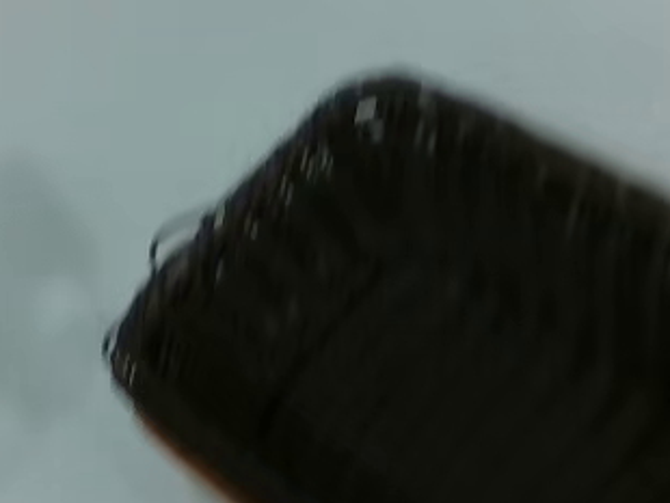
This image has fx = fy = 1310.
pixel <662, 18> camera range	78.2 centimeters
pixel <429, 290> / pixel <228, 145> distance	17.7 centimeters
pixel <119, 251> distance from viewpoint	77.3 centimeters
